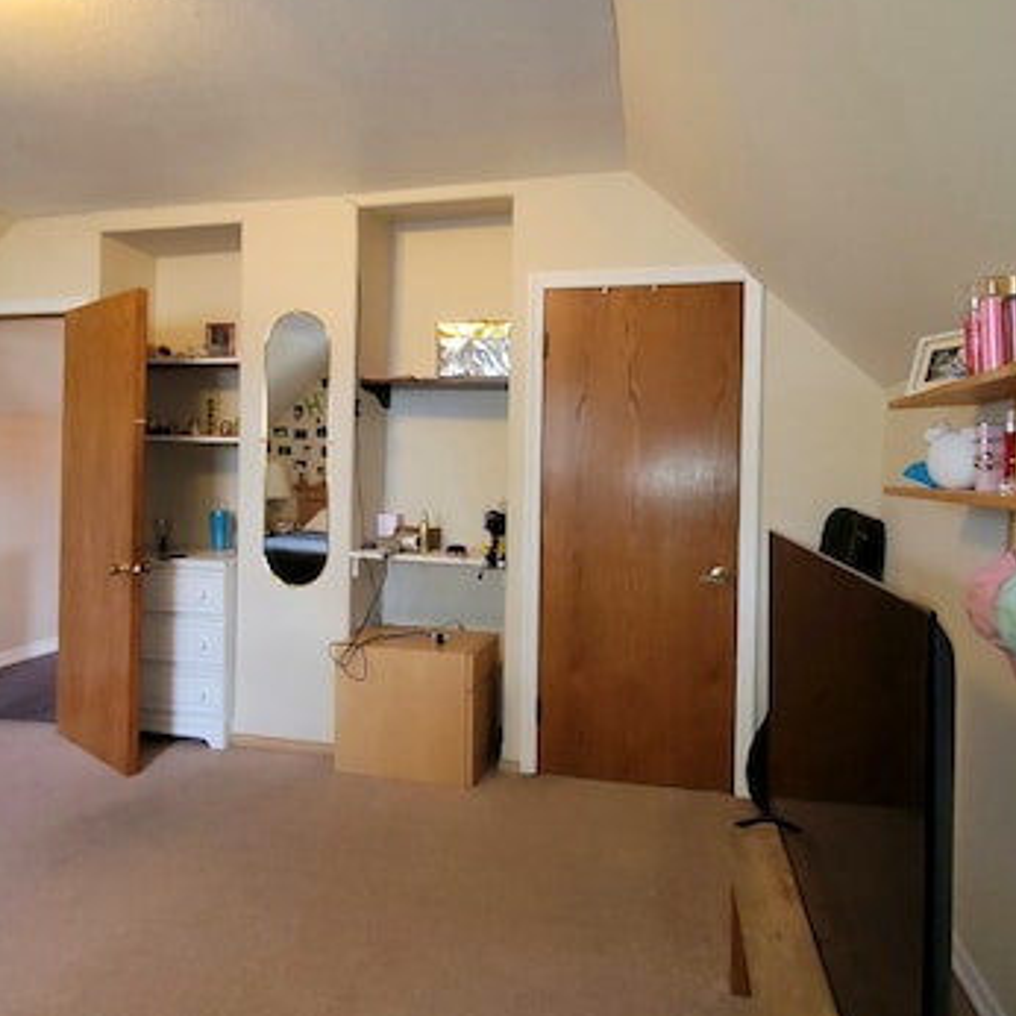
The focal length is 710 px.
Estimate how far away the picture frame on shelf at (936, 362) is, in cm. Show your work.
Opposite edges: (963, 331), (905, 392)
Real span ≈ 21.4 cm
Span in the image = √((963 − 905)² + (392 − 331)²) = 84 px
Distance = focal length × real span / span in the image = 710 × 21.4 / 84 = 180.9 cm
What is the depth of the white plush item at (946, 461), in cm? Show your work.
Opposite edges: (950, 427), (950, 490)
Real span ≈ 14.6 cm
Span in the image = 490 − 427 = 63 px
Distance = focal length × real span / span in the image = 710 × 14.6 / 63 = 164.5 cm
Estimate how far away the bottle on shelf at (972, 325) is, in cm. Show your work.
Opposite edges: (970, 287), (975, 375)
Real span ≈ 17.6 cm
Span in the image = √((975 − 970)² + (375 − 287)²) = 88 px
Distance = focal length × real span / span in the image = 710 × 17.6 / 88 = 142.0 cm
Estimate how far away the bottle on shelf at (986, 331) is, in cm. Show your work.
Opposite edges: (983, 278), (989, 373)
Real span ≈ 18.3 cm
Span in the image = √((989 − 983)² + (373 − 278)²) = 95 px
Distance = focal length × real span / span in the image = 710 × 18.3 / 95 = 136.8 cm
